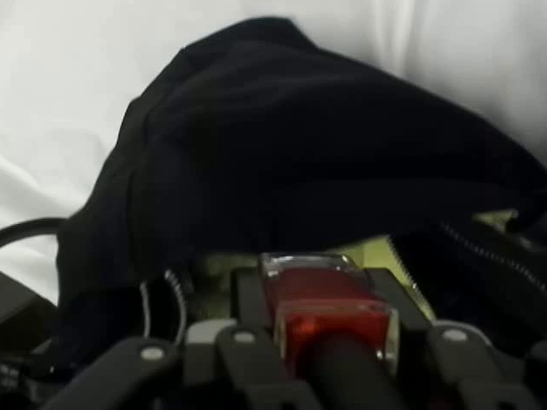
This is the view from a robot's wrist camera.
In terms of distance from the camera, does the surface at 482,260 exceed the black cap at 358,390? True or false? true
